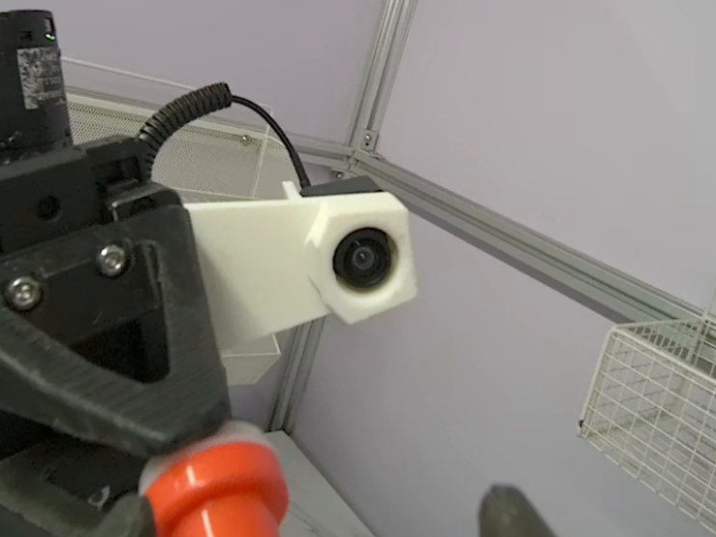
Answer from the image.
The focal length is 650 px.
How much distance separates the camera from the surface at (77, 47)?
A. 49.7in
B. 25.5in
B.
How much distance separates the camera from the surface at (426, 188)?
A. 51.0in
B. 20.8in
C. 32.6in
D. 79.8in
C.
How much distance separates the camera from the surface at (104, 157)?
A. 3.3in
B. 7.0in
B.
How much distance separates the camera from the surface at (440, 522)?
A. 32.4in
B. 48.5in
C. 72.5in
A.
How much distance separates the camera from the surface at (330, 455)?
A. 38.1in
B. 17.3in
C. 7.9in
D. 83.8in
A.
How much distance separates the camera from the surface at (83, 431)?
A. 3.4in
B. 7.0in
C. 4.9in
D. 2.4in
C.
